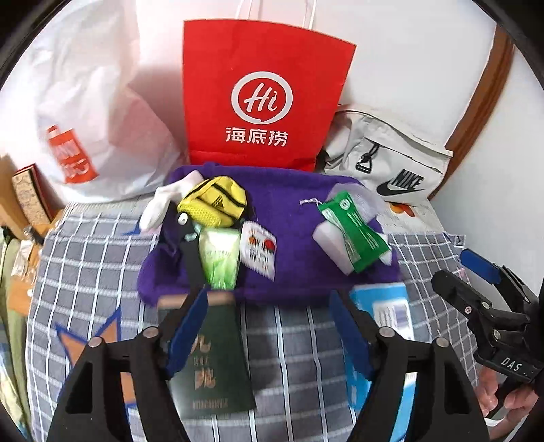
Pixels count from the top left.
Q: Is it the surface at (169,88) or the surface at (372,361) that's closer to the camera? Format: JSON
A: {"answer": "surface at (372,361)"}
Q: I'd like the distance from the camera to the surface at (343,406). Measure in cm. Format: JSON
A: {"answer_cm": 18.7}
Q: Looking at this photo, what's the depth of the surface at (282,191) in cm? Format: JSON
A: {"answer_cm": 35.7}
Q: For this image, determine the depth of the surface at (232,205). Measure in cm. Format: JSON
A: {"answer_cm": 28.8}
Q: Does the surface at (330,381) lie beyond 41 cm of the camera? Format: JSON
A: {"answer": false}
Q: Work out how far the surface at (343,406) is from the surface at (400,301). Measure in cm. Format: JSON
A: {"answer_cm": 15.6}
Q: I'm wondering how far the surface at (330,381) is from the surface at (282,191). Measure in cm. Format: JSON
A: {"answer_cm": 30.4}
